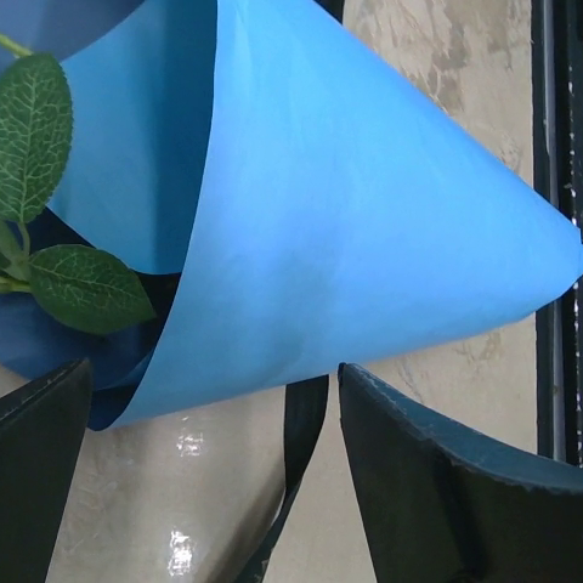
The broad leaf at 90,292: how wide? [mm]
31mm
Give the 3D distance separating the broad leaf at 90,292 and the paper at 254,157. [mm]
66mm
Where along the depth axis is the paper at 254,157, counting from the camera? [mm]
124mm
